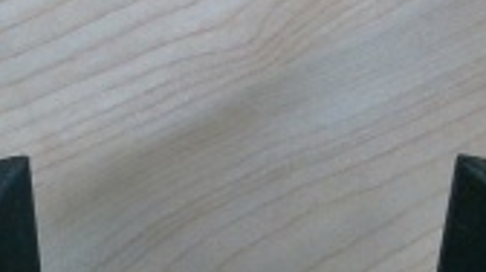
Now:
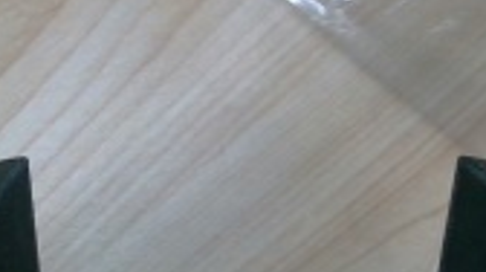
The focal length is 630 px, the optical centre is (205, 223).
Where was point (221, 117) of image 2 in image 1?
out of view
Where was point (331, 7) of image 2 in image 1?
out of view
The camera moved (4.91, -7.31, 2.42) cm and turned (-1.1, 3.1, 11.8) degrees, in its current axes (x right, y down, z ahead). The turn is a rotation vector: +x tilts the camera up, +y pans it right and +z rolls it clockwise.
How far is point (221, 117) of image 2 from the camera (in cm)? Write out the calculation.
In image 1: out of view, so can't triangulate
Depth: about 15.8 cm
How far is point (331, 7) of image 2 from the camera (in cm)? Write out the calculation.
In image 1: out of view, so can't triangulate
Depth: about 17.2 cm
